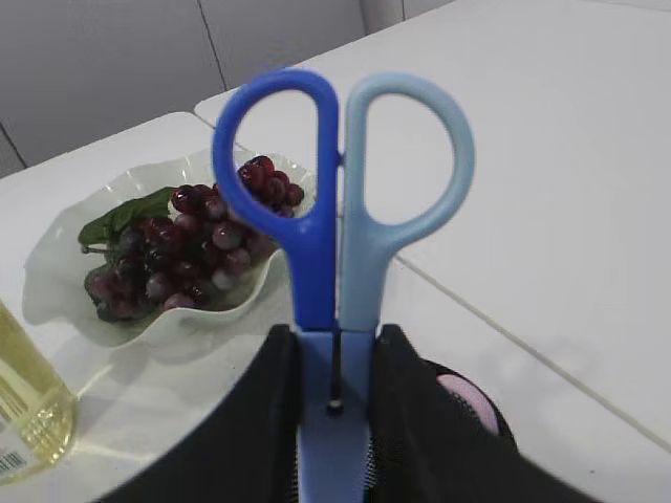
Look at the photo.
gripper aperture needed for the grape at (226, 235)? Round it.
2 cm
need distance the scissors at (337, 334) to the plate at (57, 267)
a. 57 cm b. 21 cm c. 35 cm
c. 35 cm
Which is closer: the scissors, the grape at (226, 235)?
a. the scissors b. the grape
a. the scissors
